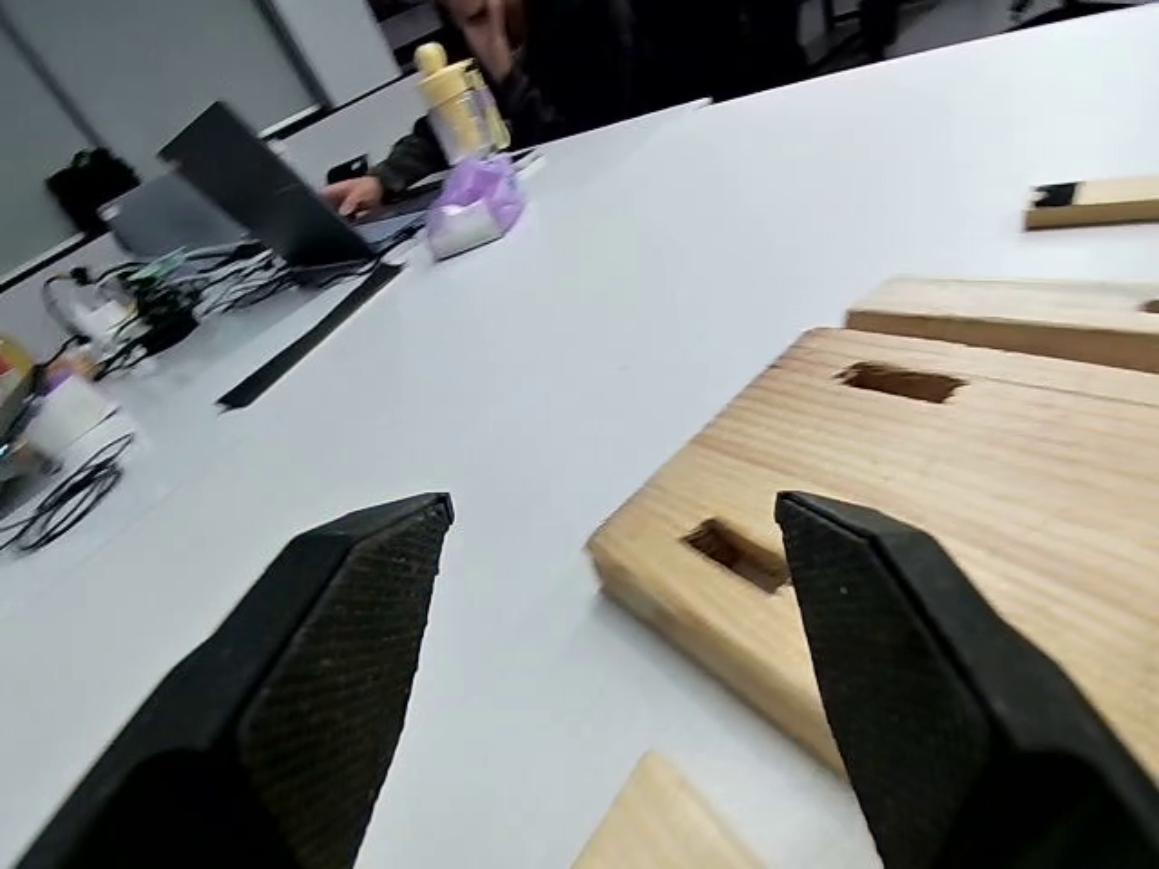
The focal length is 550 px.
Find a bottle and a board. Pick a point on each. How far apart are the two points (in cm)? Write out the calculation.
Bottle: at (468, 127), depth ≈ 75.1 cm
Board: at (1020, 457), depth ≈ 15.7 cm
Offset across the image ≈ 55.0 cm
Depth offset = 75.1 - 15.7 = 59.4 cm
Distance = √(offset across the image² + depth offset²) = √(55.0² + 59.4²) = 81.0 cm
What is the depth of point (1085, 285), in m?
0.202
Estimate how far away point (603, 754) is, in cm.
16.4
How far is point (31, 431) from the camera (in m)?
0.627
